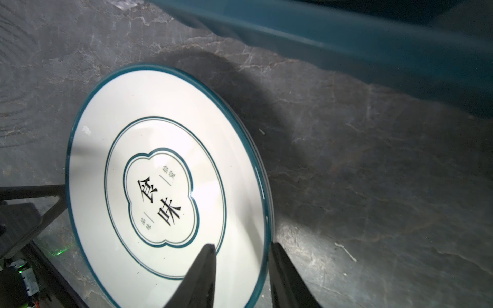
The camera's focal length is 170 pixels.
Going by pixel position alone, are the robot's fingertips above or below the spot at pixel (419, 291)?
above
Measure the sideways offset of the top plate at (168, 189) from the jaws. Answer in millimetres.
left: 58 mm
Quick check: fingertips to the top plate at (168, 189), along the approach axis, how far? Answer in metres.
0.054 m
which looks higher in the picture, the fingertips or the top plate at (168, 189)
the top plate at (168, 189)
